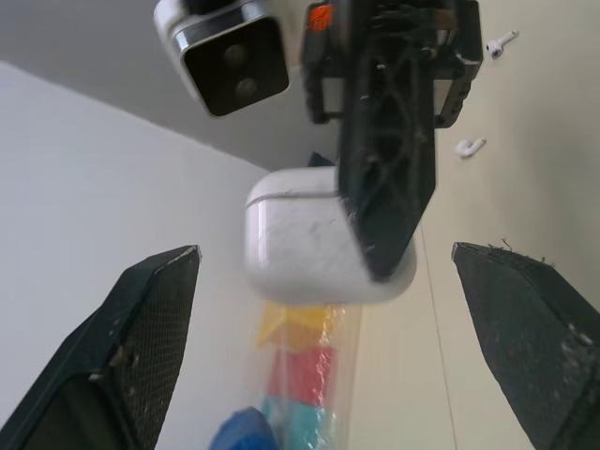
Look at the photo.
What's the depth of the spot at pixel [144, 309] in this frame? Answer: around 6.8 cm
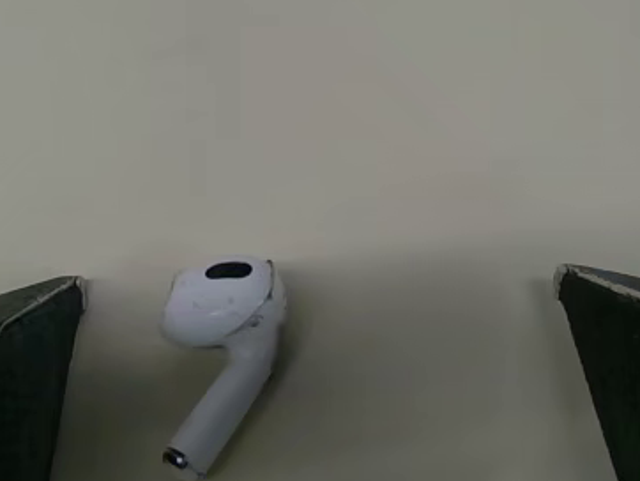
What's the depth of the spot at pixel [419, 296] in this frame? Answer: around 10.7 cm
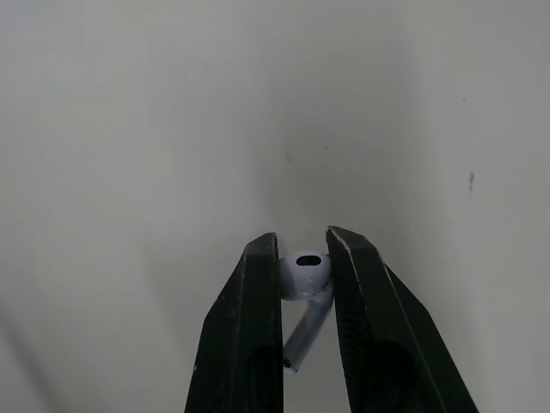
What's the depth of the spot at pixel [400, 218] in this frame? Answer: around 11.2 cm
